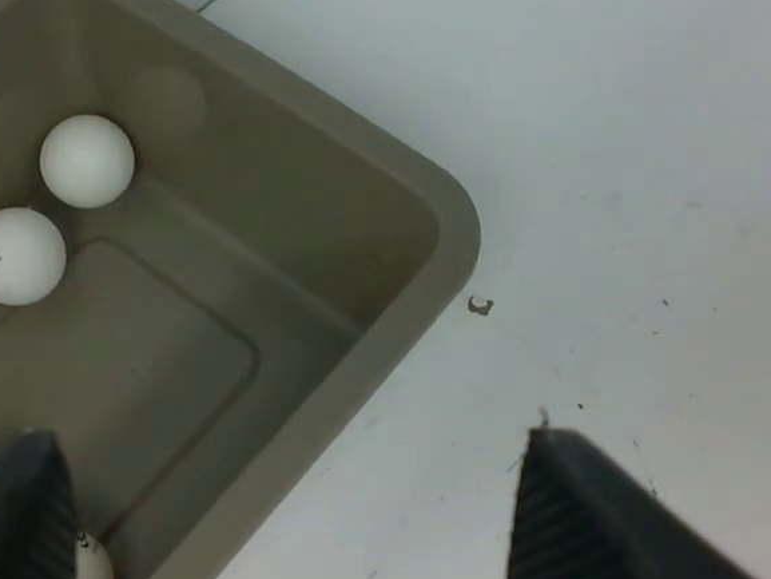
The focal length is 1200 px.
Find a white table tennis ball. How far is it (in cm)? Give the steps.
Pixel: (12, 256)
Edge pixels: (16, 207), (16, 305)
Size in pixels = 305 - 207 = 98 px
True size ~ 3.8 cm
Distance from the camera = focal length * true size / size in pixels = 1200 * 3.8 / 98 = 46.5 cm
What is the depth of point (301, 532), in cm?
43.9
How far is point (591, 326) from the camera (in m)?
0.483
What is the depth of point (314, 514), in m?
0.443
